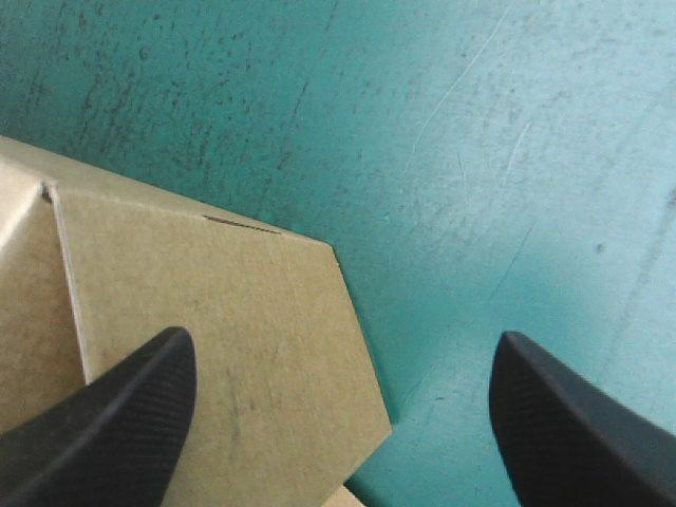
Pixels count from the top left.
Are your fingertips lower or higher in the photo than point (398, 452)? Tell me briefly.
The fingertips are higher in the photo.

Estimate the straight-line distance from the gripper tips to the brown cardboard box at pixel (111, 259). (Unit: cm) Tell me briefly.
That's about 5.8 cm.

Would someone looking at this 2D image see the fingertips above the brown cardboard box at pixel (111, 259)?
No.

